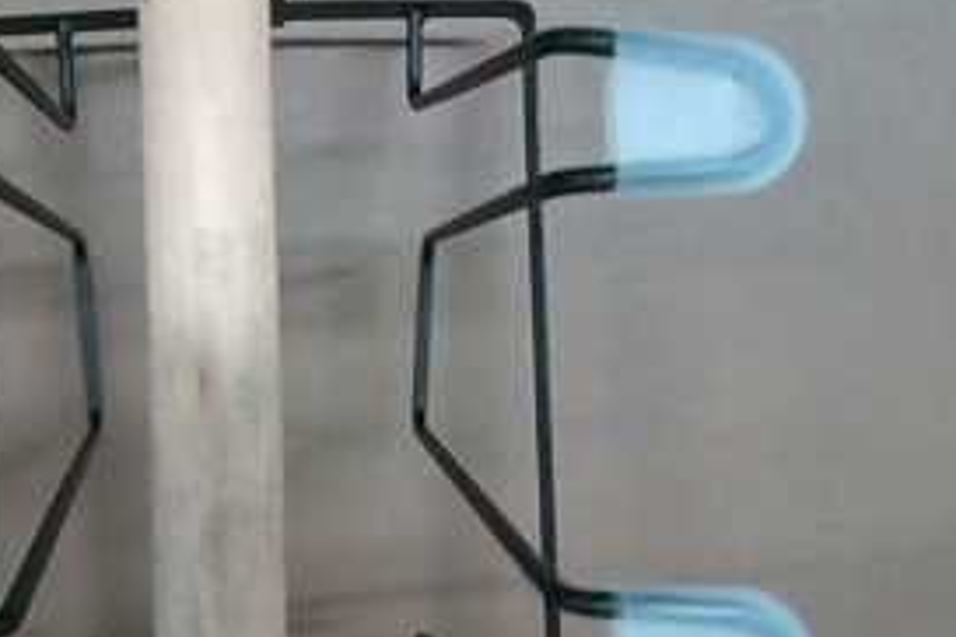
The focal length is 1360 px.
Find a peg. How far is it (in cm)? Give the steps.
Position in the image: (211, 243)
Endpoints: (152, 383), (278, 381)
Size in pixels = sqrt((278 - 152)^2 + (383 - 381)^2) = 126 px
Real size ≈ 1.3 cm
Distance from the camera = focal length * real size / size in pixels = 1360 * 1.3 / 126 = 14.0 cm
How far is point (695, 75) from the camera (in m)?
0.161
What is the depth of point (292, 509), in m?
0.339
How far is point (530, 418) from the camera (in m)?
0.342
